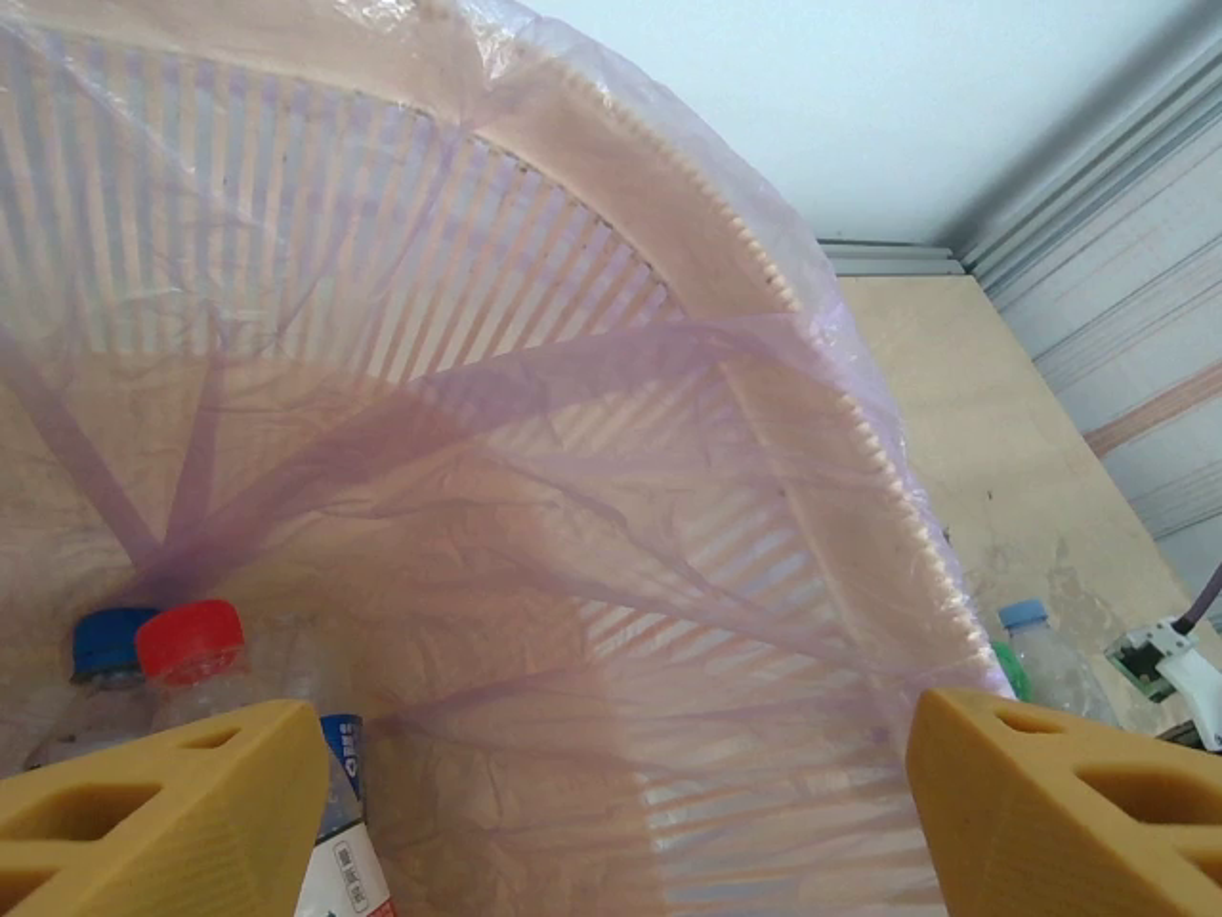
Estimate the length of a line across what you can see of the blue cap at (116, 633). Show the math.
True size ≈ 2.6 cm
Edges: (116, 608), (116, 679)
Size in the image = 679 − 608 = 71 px
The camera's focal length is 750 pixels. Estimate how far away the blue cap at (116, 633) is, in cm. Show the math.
Distance from the camera = focal length × true size ÷ size in the image = 750 × 2.6 ÷ 71 = 27.5 cm
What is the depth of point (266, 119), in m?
0.143
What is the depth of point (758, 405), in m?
0.142
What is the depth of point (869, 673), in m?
0.130
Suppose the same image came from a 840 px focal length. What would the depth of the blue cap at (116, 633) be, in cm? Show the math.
Distance from the camera = focal length × true size ÷ size in the image = 840 × 2.6 ÷ 71 = 30.8 cm
